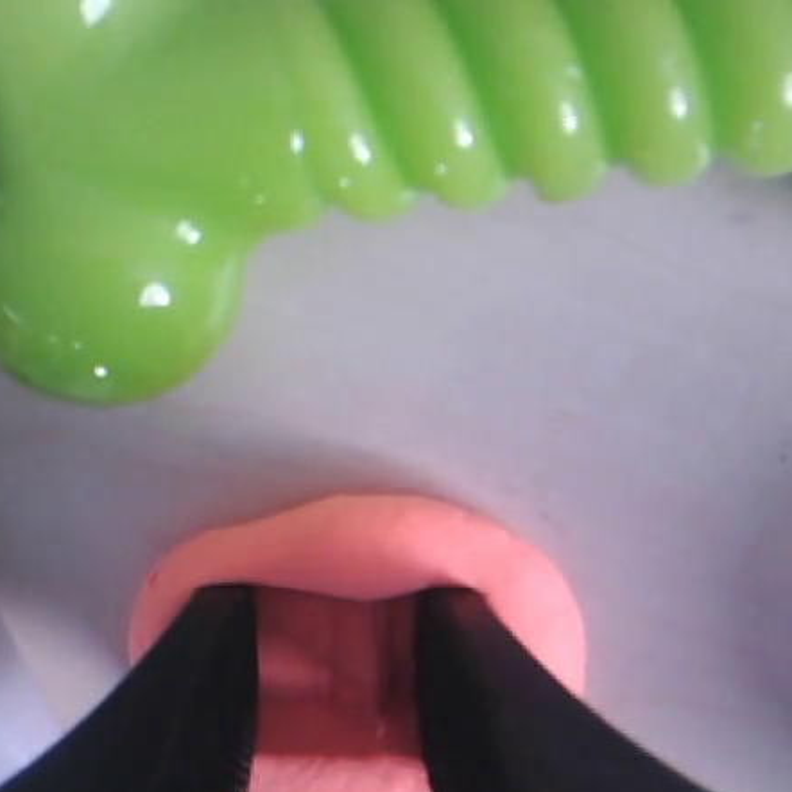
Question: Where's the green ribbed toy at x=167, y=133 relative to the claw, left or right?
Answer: The answer is left.

